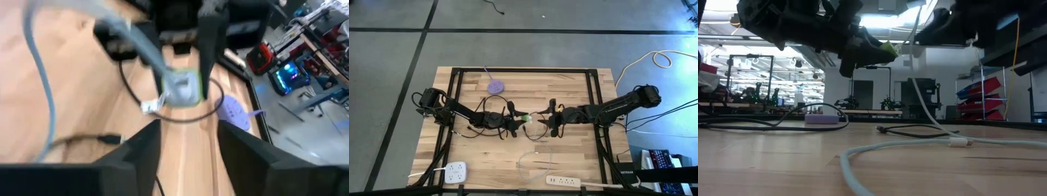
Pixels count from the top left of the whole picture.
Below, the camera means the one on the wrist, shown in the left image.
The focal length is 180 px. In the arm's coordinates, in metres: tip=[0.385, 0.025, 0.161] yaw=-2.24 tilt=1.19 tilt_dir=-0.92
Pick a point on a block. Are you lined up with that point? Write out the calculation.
Block: at (182, 87)
Spot straight below the gripper: (106, 195)
Error right in the image ≈ 0.000 m
Error up in the image ≈ 0.042 m
Image right, in the arm's axes = (cos(yaw), sin(yaw)) = (cos(-2.24), sin(-2.24)) = (-0.620, -0.784)
Image up, in the arm's axes = (-sin(yaw), cos(yaw)) = (0.784, -0.620)
Move = error right · image right + error up · image up = 0.000 · (-0.620, -0.784) + 0.042 · (0.784, -0.620) = (0.033, -0.026) m
Target = tip + move = (0.385, 0.025) + (0.033, -0.026) = (0.418, -0.001) m
Length of the move = √(0.033² + (-0.026)²) = 0.042 m
Lined up (within 0.02 m)? 0.042 ≥ 0.02, so no
